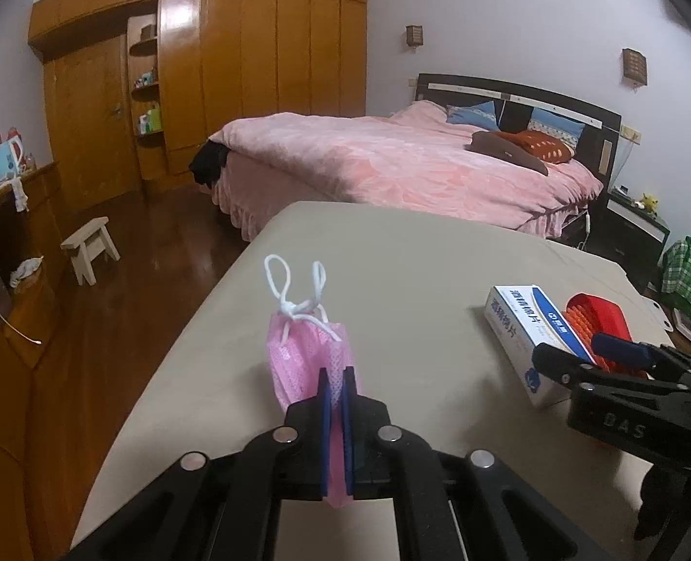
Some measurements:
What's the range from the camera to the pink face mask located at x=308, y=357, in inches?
About 4.7 inches.
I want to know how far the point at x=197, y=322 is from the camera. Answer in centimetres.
About 22.7 centimetres.
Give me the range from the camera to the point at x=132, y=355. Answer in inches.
About 31.9 inches.
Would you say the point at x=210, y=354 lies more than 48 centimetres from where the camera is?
No.
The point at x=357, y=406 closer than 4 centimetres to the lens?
No.
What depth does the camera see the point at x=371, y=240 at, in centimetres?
About 34.6 centimetres.
